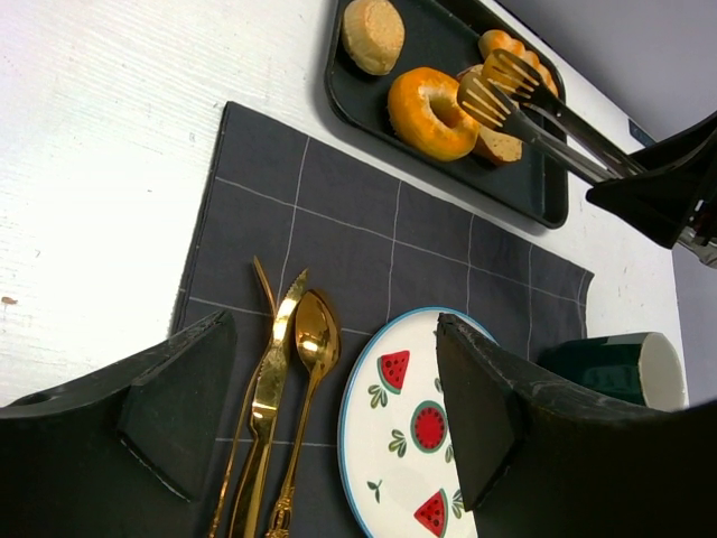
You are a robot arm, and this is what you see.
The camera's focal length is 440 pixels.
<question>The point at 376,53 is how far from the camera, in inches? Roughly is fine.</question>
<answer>15 inches or so.</answer>
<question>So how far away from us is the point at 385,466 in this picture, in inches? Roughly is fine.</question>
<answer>13 inches, roughly.</answer>
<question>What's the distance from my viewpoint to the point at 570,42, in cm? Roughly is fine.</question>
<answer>The point at 570,42 sits about 65 centimetres away.</answer>
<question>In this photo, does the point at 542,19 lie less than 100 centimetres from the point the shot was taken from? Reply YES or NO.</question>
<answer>YES</answer>
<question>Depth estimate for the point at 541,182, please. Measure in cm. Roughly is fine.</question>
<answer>It's roughly 55 centimetres from the lens.</answer>
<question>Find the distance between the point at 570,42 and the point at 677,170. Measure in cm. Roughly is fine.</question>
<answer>45 centimetres</answer>
